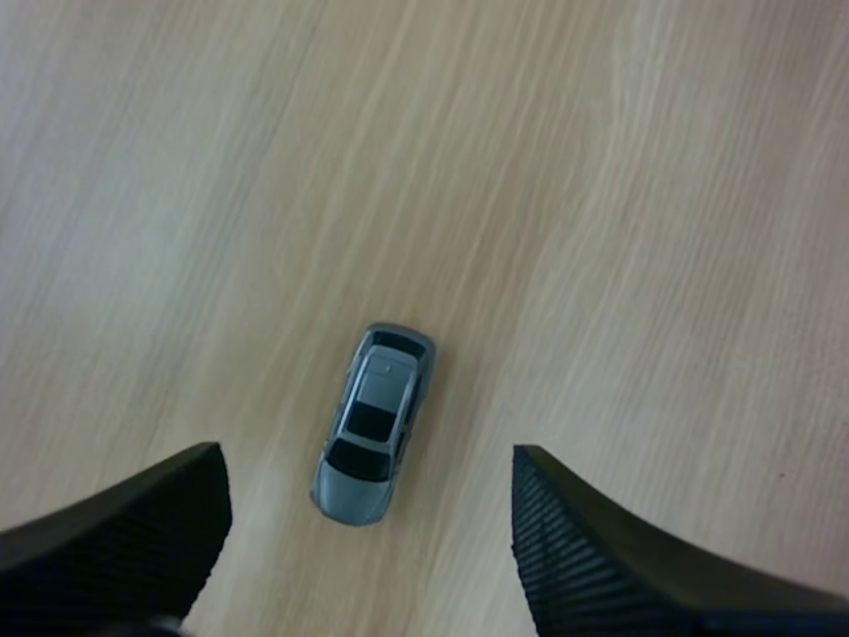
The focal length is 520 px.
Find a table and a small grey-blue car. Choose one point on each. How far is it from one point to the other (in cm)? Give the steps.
Table: pixel (597, 199), depth ≈ 19.2 cm
Small grey-blue car: pixel (372, 418), depth ≈ 16.3 cm
Difference across the image ≈ 11.2 cm
Depth difference = 19.2 − 16.3 = 2.9 cm
Distance = √(difference across the image² + depth difference²) = √(11.2² + 2.9²) = 11.6 cm
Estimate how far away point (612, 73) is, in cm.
19.4
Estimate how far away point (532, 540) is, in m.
0.100
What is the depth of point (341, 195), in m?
0.184
